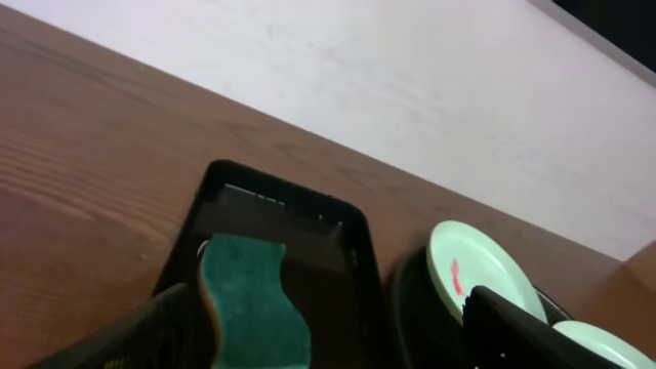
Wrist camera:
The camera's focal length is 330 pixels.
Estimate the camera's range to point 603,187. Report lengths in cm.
The depth is 75.0 centimetres.
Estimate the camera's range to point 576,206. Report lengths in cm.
The depth is 77.6 centimetres.
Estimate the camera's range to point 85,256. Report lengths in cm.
The depth is 24.9 centimetres.
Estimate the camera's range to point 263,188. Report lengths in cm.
The depth is 37.4 centimetres.
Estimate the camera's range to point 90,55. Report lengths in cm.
The depth is 48.0 centimetres.
